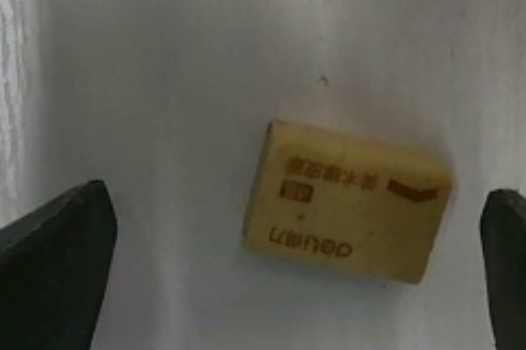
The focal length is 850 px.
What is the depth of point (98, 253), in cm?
13.9
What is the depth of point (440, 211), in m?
0.15
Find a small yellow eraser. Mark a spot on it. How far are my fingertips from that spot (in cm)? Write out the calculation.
Where the fingertips would meet: at (294, 207), depth ≈ 14.9 cm
Small yellow eraser: at (346, 203), depth ≈ 14.4 cm
Ahead = object depth - fingertip depth = 14.4 - 14.9 = -0.5 cm
Right of the fingertips ≈ 0.9 cm
Down from the fingertips ≈ -0.1 cm
Total distance = sqrt(ahead^2 + right^2 + down^2) = sqrt((-0.5)^2 + 0.9^2 + (-0.1)^2) = 1.0 cm
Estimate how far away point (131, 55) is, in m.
0.15
